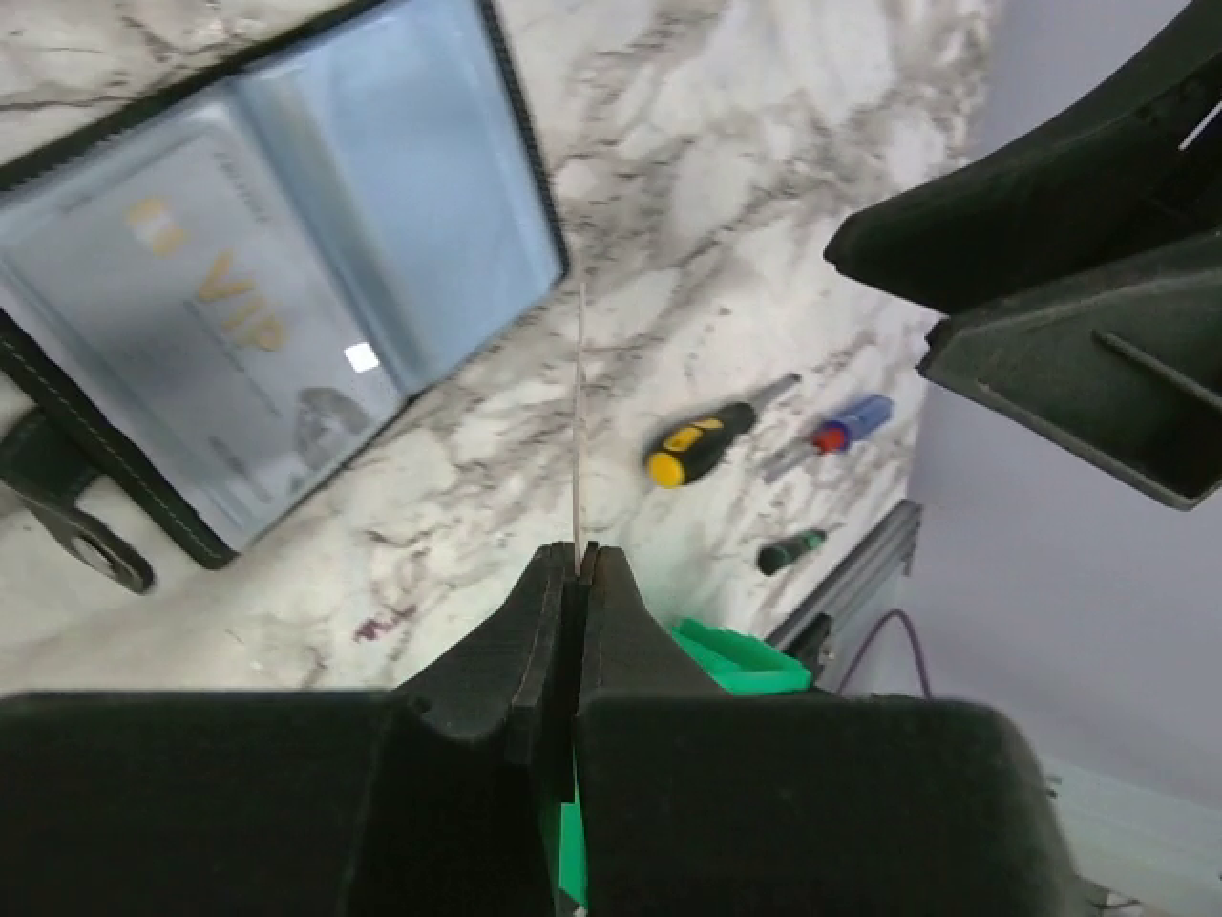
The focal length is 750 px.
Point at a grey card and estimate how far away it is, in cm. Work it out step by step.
Position in the image: (210, 325)
Edges: (86, 158), (303, 496)
Span in the image = sqrt((303 - 86)^2 + (496 - 158)^2) = 402 px
True span: about 9.5 cm
Distance from the camera = focal length * true span / span in the image = 750 * 9.5 / 402 = 17.7 cm
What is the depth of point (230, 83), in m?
0.170
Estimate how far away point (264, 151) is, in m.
0.177
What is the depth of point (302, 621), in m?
0.237
